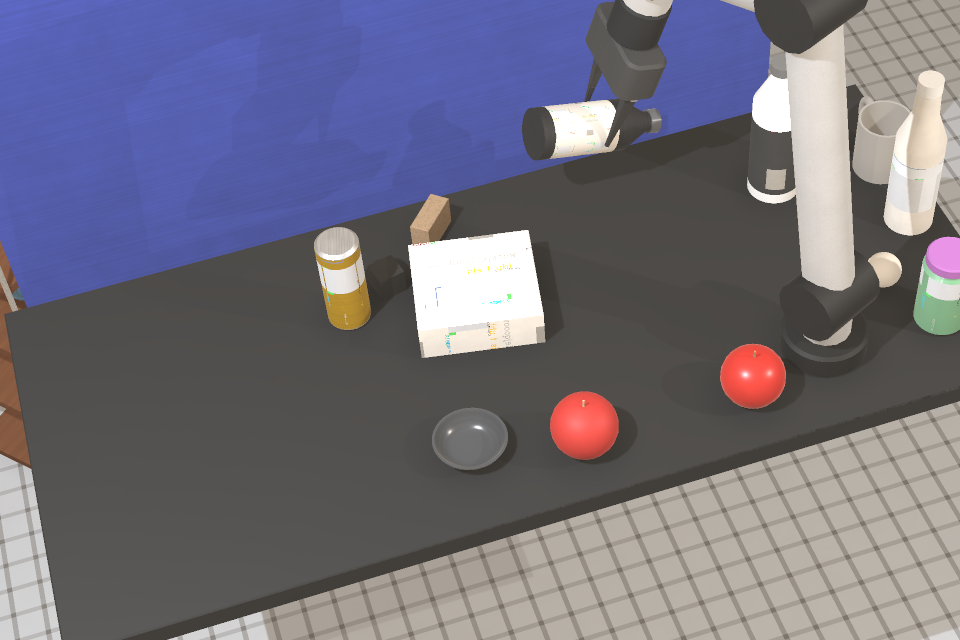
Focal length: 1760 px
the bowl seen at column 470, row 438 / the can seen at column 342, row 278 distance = 0.24 m
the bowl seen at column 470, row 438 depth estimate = 2.02 m
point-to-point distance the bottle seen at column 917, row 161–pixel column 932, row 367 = 0.25 m
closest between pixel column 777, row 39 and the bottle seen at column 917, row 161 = Pixel column 777, row 39
